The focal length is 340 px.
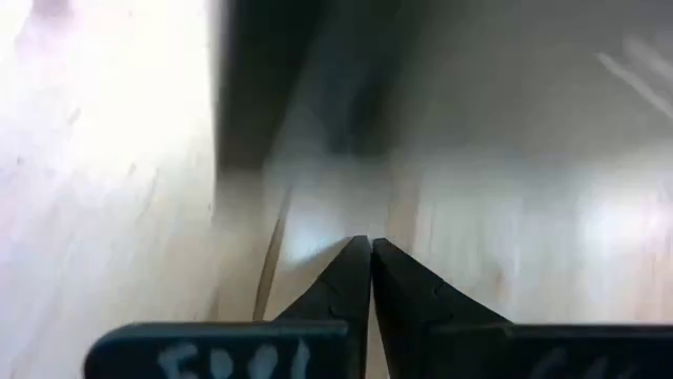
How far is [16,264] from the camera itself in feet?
0.274

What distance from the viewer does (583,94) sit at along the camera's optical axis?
0.142 metres

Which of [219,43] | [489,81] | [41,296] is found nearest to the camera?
[41,296]

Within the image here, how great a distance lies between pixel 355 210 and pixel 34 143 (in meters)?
0.091

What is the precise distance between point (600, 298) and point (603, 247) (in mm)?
19

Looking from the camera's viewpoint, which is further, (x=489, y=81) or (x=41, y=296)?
(x=489, y=81)

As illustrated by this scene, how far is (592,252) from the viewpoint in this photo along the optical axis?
0.126 metres

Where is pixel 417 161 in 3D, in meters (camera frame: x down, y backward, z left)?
(-0.011, -0.118, -0.027)

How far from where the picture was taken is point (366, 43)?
121mm

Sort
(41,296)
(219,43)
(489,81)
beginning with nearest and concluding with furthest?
(41,296), (219,43), (489,81)

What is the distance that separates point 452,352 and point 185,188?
0.273 feet

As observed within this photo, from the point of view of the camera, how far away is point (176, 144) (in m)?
0.101

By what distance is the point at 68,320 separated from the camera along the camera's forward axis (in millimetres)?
86

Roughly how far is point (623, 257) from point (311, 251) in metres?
0.119

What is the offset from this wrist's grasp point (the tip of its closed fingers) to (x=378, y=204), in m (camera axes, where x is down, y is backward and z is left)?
(-0.015, -0.003, -0.003)

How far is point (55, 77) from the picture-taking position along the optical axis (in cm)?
9.5

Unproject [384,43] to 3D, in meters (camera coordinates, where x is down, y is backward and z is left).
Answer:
(-0.054, -0.123, -0.016)

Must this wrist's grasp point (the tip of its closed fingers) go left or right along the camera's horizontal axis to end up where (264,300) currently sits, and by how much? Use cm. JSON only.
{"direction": "left", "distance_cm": 3.2}

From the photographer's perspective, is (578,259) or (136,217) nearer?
(136,217)

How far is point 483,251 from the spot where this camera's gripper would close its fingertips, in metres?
0.039

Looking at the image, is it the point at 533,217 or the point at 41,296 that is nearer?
the point at 41,296

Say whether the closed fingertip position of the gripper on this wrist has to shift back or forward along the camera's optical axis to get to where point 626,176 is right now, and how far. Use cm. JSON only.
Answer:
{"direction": "forward", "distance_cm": 2.8}

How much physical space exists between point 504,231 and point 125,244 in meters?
0.119

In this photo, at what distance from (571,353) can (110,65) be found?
0.125 m

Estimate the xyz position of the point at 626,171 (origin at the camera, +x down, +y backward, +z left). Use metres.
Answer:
(-0.009, -0.138, -0.117)

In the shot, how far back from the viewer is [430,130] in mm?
122

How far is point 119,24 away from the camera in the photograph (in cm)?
10.2
